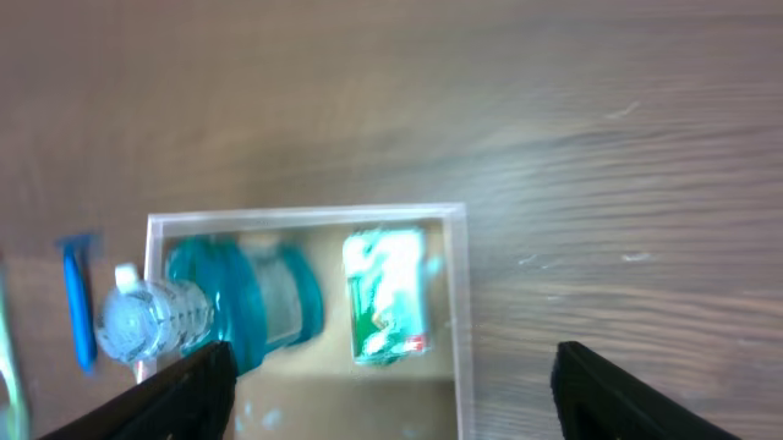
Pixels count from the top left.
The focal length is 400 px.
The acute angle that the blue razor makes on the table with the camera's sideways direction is 68 degrees.
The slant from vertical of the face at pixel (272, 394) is 90 degrees.
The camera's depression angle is 79 degrees.
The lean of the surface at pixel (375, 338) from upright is 86 degrees.
